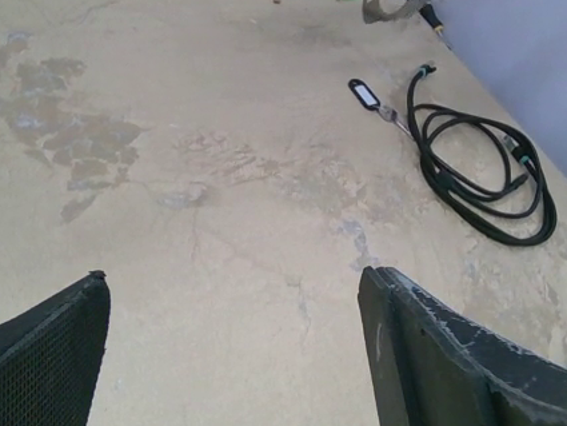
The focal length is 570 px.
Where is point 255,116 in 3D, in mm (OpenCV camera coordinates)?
(-27, -94, 555)

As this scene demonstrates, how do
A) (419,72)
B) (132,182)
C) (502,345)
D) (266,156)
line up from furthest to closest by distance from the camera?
1. (419,72)
2. (266,156)
3. (132,182)
4. (502,345)

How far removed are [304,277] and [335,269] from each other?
0.032 m

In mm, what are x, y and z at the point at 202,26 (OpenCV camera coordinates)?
(-88, -201, 607)

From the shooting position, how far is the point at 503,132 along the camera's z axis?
2.311 ft

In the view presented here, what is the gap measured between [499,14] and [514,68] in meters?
0.078

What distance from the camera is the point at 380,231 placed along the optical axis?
0.531m

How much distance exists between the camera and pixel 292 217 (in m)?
0.500

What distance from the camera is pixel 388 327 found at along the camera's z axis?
0.123 m

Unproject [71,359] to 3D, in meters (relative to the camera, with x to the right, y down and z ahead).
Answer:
(-0.042, 0.029, 0.114)

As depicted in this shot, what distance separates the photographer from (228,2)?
2.135 ft

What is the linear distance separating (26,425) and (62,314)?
23mm

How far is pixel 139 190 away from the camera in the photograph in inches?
17.90

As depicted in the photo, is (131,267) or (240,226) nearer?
(131,267)

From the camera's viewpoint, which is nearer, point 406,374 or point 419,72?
point 406,374

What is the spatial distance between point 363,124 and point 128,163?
10.35 inches

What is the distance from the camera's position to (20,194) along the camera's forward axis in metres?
0.413

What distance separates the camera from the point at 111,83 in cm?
50.8

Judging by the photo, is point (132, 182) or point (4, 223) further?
point (132, 182)

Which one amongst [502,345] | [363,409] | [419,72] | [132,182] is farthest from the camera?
[419,72]

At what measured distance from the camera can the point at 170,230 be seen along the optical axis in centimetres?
44.4

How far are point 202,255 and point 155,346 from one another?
0.082 metres

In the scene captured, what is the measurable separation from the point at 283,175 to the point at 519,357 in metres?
0.434
